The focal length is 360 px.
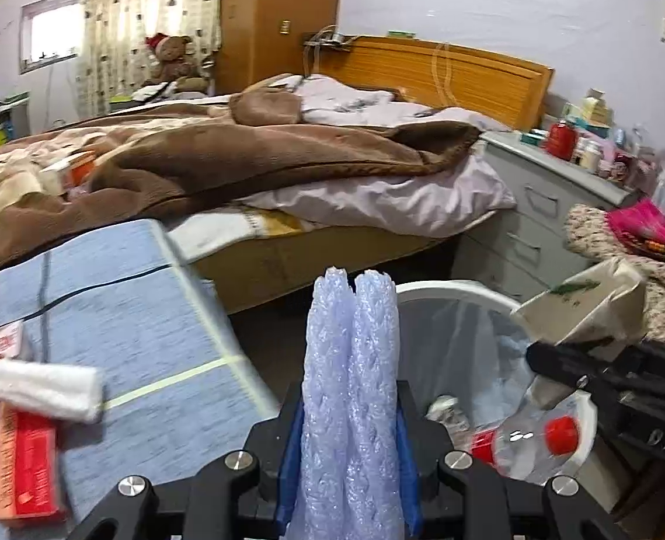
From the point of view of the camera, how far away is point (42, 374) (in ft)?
0.632

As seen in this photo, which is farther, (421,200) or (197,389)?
(421,200)

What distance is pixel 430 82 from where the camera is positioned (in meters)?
1.318

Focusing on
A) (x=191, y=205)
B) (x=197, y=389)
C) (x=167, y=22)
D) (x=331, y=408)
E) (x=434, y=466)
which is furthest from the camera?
(x=167, y=22)

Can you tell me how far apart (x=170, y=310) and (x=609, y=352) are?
33.8 centimetres

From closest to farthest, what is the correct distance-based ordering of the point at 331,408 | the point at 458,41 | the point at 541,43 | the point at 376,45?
the point at 331,408
the point at 541,43
the point at 458,41
the point at 376,45

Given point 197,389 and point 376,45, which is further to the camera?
point 376,45

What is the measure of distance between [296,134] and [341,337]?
72.0 cm

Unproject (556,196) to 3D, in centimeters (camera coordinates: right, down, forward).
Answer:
(51.6, -18.3, 71.2)

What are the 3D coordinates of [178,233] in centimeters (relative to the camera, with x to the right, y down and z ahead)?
(-29.2, -7.2, 63.8)

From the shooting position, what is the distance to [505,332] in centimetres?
35.0

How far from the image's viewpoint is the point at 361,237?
799mm

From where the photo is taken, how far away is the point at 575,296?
0.160 m

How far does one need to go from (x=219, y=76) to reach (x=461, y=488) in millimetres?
2707

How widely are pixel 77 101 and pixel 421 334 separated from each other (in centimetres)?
267.6

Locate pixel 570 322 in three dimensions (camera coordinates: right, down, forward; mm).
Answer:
(125, 25, 159)

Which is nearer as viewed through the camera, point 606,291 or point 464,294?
point 606,291

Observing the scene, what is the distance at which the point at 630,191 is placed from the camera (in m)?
0.636

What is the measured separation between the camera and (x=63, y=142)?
3.406 ft

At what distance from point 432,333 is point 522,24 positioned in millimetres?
1333

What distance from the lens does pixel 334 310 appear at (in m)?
0.115

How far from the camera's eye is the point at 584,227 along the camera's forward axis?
55.9cm

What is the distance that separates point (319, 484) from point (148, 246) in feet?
1.289
